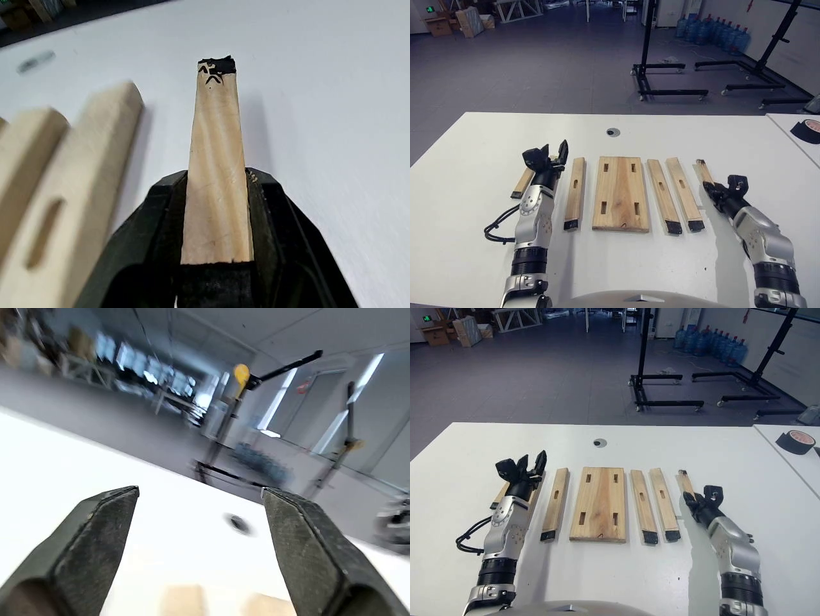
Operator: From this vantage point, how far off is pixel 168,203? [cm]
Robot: 6.9cm.
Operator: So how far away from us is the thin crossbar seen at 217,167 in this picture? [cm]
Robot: 9.3cm.
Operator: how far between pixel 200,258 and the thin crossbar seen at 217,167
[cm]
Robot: 4.0cm.
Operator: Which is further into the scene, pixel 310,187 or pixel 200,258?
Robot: Pixel 310,187.
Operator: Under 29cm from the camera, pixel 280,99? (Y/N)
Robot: Y.
